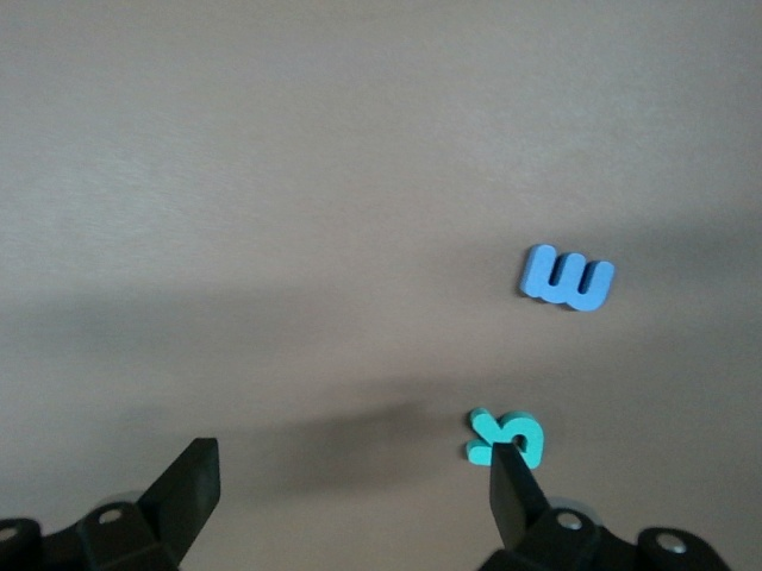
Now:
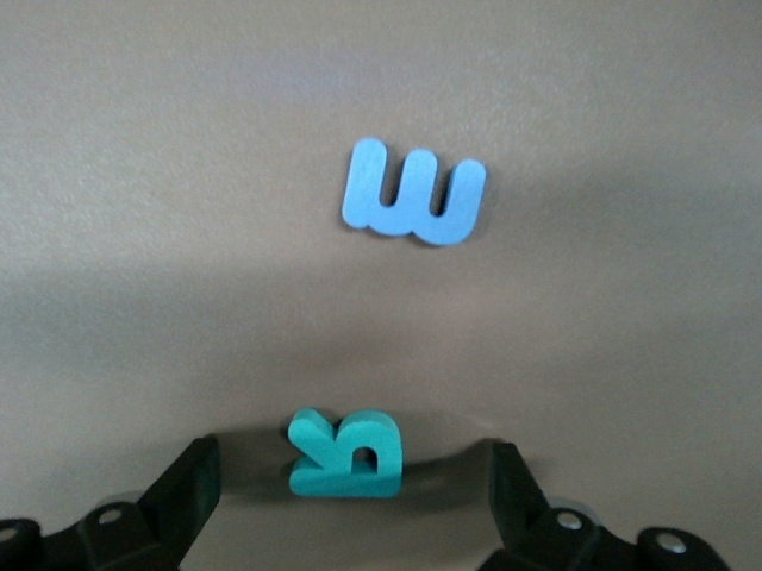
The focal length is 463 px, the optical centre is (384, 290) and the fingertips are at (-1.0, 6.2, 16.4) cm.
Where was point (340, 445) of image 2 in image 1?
[505, 432]
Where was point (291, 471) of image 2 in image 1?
[468, 448]
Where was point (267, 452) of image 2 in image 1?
[450, 435]
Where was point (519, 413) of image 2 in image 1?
[616, 420]
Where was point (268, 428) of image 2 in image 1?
[453, 419]
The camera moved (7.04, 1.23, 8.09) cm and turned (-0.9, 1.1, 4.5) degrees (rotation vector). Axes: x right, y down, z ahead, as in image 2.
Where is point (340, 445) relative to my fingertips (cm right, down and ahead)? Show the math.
Match in image 1: (505, 432)
Lens distortion: small
Without the rotation = (505, 432) rotated by (0.9, -1.1, -4.5) degrees = (505, 414)
Shift in x = 505 − 340 = 165 px
Pixels from centre = 505 − 384 = 121 px
Depth = (focal length × move right − pixels from centre × move ahead) ÷ shift = (463 × 7.04 − 121 × 8.09) ÷ 165 = (3259.52 − 978.89) ÷ 165 = 2280.63 ÷ 165 = 13.8 cm
Right of the camera = (x − centre x) × depth ÷ focal length = (340 − 384) × 13.8 ÷ 463 = -1.3 cm
Down from the camera = (y − centre y) × depth ÷ focal length = (445 − 290) × 13.8 ÷ 463 = 4.6 cm
Offset = (right, down, depth) − fingertips = (-1.3, 4.6, 13.8) − (-1.0, 6.2, 16.4) = (-0.3, -1.6, -2.6) cm
If I closed now, would that point be between the fingertips? no
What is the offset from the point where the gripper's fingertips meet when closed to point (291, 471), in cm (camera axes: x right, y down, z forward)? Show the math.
Match in image 1: (468, 448)
Lens distortion: small
Without the rotation = (468, 448) rotated by (0.9, -1.1, -4.5) degrees = (470, 433)
Shift in x = 470 − 291 = 179 px
Pixels from centre = 470 − 384 = 86 px
Depth = (focal length × move right − pixels from centre × move ahead) ÷ shift = (463 × 7.04 − 86 × 8.09) ÷ 179 = (3259.52 − 695.74) ÷ 179 = 2563.78 ÷ 179 = 14.3 cm
Right of the camera = (x − centre x) × depth ÷ focal length = (291 − 384) × 14.3 ÷ 463 = -2.9 cm
Down from the camera = (y − centre y) × depth ÷ focal length = (471 − 290) × 14.3 ÷ 463 = 5.6 cm
Offset = (right, down, depth) − fingertips = (-2.9, 5.6, 14.3) − (-1.0, 6.2, 16.4) = (-1.9, -0.6, -2.1) cm
If I closed now, would that point be between the fingertips? yes
